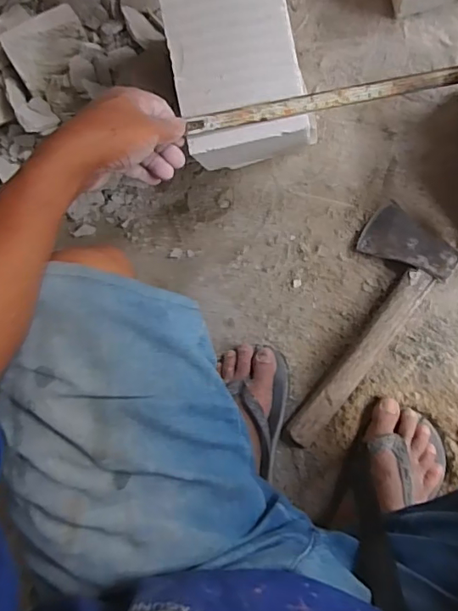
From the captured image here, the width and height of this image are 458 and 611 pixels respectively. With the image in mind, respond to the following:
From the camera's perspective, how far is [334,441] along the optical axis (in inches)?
25.09

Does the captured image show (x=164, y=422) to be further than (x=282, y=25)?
No

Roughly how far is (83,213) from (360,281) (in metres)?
0.390

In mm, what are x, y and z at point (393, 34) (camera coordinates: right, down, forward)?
(211, -347, 614)

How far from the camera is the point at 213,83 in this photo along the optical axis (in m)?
0.470

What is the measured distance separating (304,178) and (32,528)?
48.4 cm

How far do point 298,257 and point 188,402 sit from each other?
1.038 feet

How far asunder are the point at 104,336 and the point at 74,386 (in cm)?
3.8

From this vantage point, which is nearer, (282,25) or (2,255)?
(2,255)

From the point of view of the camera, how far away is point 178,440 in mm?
398

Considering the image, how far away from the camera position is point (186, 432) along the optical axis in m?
0.402

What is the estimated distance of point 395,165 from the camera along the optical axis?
2.065 ft

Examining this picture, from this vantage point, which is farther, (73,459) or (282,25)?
(282,25)

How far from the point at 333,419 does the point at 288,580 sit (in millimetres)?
294

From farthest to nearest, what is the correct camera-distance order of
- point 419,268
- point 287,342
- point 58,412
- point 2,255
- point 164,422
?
point 287,342
point 419,268
point 164,422
point 58,412
point 2,255

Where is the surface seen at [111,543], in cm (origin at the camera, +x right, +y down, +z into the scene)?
(-8.5, 17.0, 39.0)

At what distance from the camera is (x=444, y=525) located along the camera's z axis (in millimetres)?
407

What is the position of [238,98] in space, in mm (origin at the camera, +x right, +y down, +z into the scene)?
(9, -199, 469)

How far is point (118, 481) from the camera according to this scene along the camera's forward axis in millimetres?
383

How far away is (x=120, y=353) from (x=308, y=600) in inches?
7.84

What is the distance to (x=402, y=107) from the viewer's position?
0.619 meters

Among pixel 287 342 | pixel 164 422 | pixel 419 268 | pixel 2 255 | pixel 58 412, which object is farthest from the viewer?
pixel 287 342

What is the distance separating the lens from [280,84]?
1.506ft
